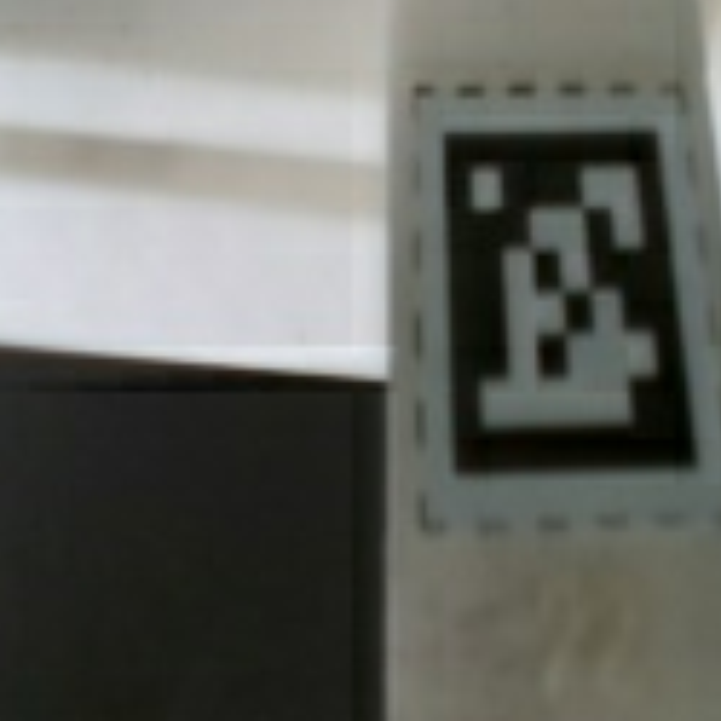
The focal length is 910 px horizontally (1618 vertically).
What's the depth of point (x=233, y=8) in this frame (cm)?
about 13.5 cm
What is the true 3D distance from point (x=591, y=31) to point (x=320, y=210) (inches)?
about 2.2 in
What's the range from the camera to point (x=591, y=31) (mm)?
about 87 mm
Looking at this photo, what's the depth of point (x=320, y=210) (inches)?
about 5.3 in
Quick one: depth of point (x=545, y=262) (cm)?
about 7.9 cm
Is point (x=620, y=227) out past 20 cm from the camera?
no
